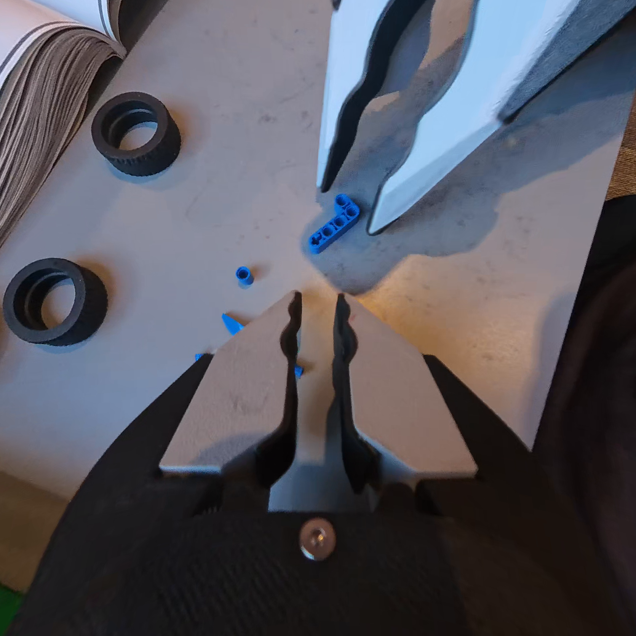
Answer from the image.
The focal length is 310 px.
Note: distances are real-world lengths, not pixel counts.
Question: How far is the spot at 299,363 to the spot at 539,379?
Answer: roughly 11.4 centimeters

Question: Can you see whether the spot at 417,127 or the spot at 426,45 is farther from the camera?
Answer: the spot at 426,45

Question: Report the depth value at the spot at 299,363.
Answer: roughly 15.1 centimeters

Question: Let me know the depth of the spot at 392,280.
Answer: roughly 15.7 centimeters

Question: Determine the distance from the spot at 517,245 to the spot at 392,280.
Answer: roughly 6.6 centimeters

